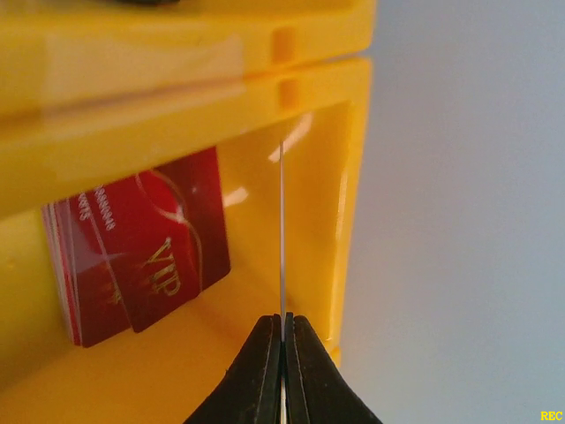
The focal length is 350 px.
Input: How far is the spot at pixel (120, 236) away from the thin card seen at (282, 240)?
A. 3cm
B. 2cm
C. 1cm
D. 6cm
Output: D. 6cm
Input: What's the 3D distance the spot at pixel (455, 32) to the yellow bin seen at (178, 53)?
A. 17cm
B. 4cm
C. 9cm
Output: A. 17cm
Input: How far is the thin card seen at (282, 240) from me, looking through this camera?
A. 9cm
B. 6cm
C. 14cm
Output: C. 14cm
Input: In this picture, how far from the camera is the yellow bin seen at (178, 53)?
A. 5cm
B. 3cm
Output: A. 5cm
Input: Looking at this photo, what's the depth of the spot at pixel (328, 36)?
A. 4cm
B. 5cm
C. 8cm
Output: C. 8cm
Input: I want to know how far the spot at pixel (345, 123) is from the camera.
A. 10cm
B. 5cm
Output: A. 10cm
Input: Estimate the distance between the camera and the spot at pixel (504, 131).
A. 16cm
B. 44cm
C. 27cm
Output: A. 16cm
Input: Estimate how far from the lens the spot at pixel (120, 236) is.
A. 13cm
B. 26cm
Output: A. 13cm
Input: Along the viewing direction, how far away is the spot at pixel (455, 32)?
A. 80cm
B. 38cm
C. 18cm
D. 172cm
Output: C. 18cm
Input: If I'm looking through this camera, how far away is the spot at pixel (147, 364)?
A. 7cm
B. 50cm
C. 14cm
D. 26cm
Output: C. 14cm
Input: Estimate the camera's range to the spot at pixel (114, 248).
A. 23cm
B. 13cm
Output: B. 13cm
